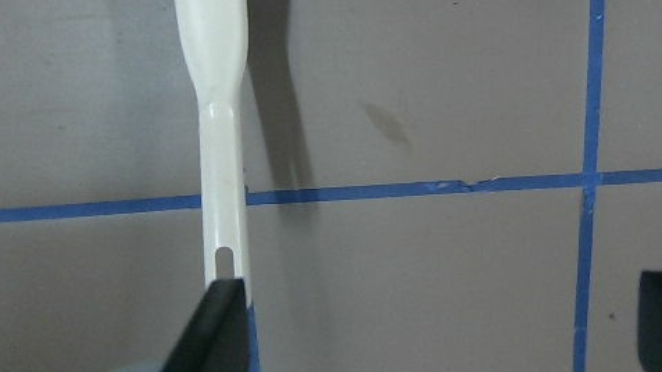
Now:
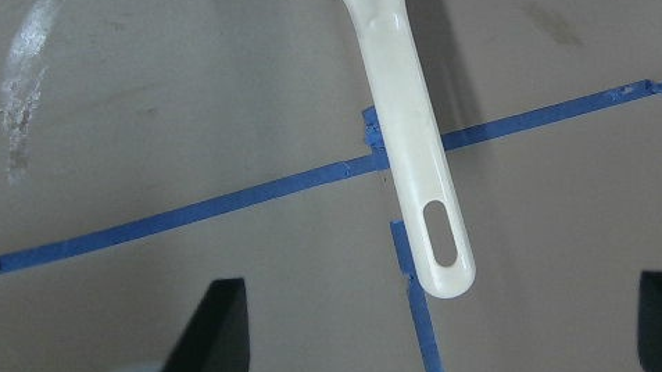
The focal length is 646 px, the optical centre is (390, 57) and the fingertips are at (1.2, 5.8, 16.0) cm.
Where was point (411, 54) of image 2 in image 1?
[232, 137]
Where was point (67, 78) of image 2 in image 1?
[2, 91]
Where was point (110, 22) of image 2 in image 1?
[40, 58]
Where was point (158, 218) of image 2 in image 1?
[54, 208]
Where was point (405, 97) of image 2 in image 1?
[222, 168]
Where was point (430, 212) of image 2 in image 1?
[220, 255]
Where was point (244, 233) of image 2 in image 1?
[116, 234]
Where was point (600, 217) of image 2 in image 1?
[406, 281]
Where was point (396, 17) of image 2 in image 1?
[227, 107]
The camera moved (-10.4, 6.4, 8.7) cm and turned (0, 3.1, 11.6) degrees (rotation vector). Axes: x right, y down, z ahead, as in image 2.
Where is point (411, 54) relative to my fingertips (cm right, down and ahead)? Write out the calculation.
Same point in image 1: (232, 137)
Lens distortion: small
With the camera's turn undone = (232, 137) rotated by (0, -3.1, -11.6) degrees = (214, 172)
Parallax in x = 214 - 411 = -197 px
Pixels from centre = 214 - 390 = -176 px
Depth = (focal length * move right - pixels from centre * move ahead) / parallax = (646 * (-10.4) - (-176) * 8.7) / (-197) = (-6718.4 - (-1531.2)) / (-197) = -5187.2 / (-197) = 26.3 cm
Right of the camera = (x - centre x) * depth / focal length = (411 - 390) * 26.3 / 646 = 0.9 cm
Down from the camera = (y - centre y) * depth / focal length = (54 - 57) * 26.3 / 646 = -0.1 cm
From the fingertips = (right, down, depth) - fingertips = (0.9, -0.1, 26.3) - (1.2, 5.8, 16.0) = (-0.3, -5.9, 10.3) cm
Between the fingers? no
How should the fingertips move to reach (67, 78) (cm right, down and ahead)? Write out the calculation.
Same point in image 1: (2, 91)
Lens distortion: small
With the camera's turn undone = (2, 91) rotated by (0, -3.1, -11.6) degrees = (-31, 176)
Parallax in x = -31 - 67 = -98 px
Pixels from centre = -31 - 390 = -421 px
Depth = (focal length * move right - pixels from centre * move ahead) / parallax = (646 * (-10.4) - (-421) * 8.7) / (-98) = (-6718.4 - (-3662.7)) / (-98) = -3055.7 / (-98) = 31.2 cm
Right of the camera = (x - centre x) * depth / focal length = (67 - 390) * 31.2 / 646 = -15.6 cm
Down from the camera = (y - centre y) * depth / focal length = (78 - 57) * 31.2 / 646 = 1.0 cm
From the fingertips = (right, down, depth) - fingertips = (-15.6, 1.0, 31.2) - (1.2, 5.8, 16.0) = (-16.8, -4.8, 15.2) cm
Between the fingers? no
